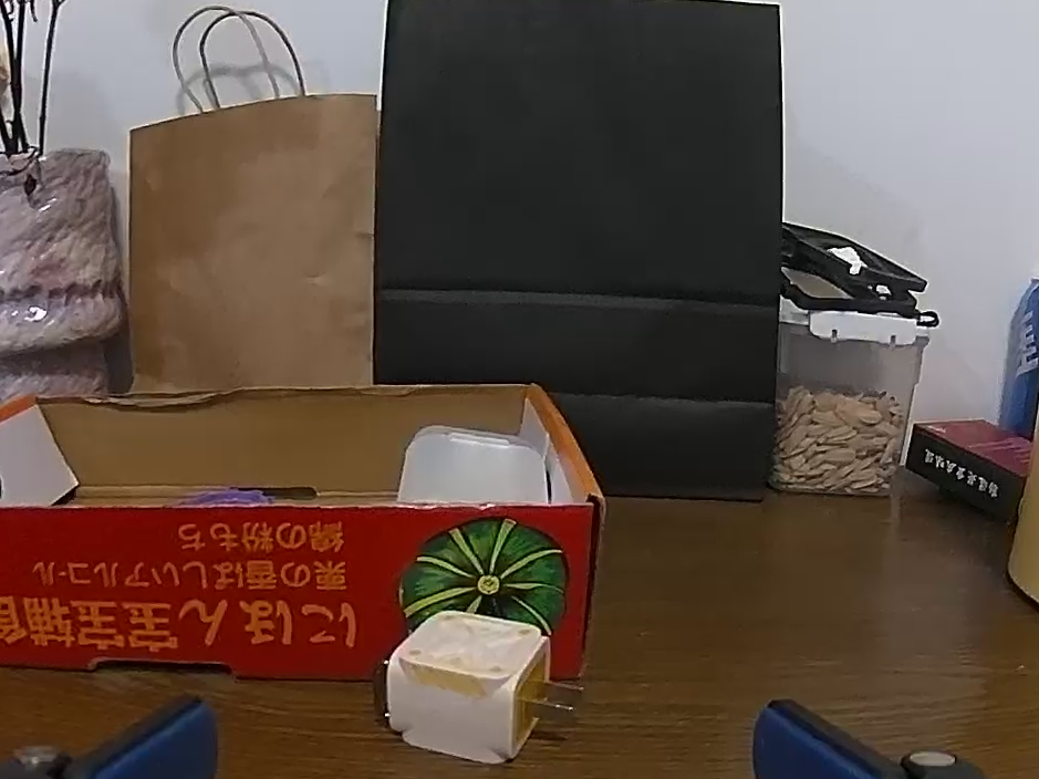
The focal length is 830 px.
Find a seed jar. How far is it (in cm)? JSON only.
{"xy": [840, 421], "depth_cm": 51.5}
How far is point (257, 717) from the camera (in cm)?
27.7
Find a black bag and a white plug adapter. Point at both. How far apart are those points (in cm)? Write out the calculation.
Black bag: at (574, 232), depth ~ 48.6 cm
White plug adapter: at (467, 687), depth ~ 25.0 cm
Offset in the image plane ~ 23.4 cm
Depth offset = 48.6 - 25.0 = 23.6 cm
Total distance = sqrt(offset in the image plane**2 + depth offset**2) = sqrt(23.4**2 + 23.6**2) = 33.2 cm
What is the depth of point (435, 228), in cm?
49.3
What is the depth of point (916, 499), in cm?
52.8
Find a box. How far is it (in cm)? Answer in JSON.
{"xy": [198, 588], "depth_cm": 28.5}
